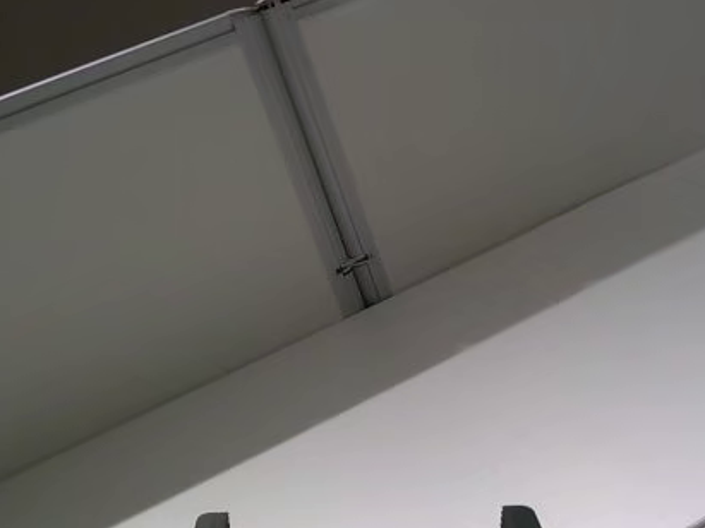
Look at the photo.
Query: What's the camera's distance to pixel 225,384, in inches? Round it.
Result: 25
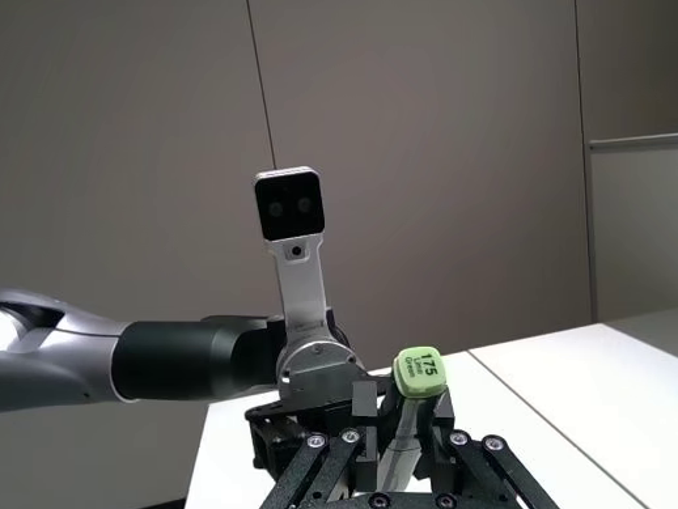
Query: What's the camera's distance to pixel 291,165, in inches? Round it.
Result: 62
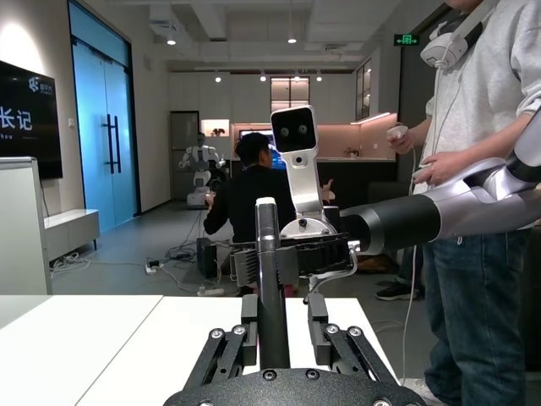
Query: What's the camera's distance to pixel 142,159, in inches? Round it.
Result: 210
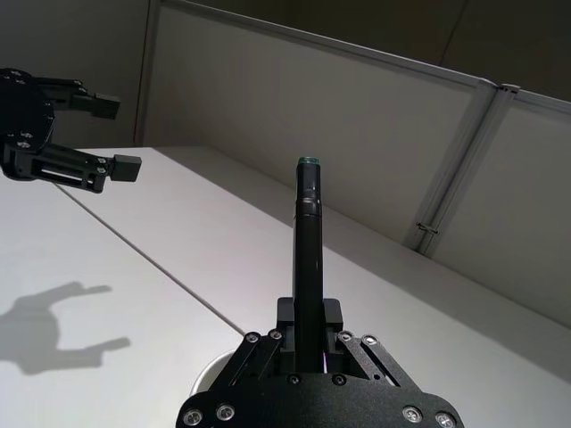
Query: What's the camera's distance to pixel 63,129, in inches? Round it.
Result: 54
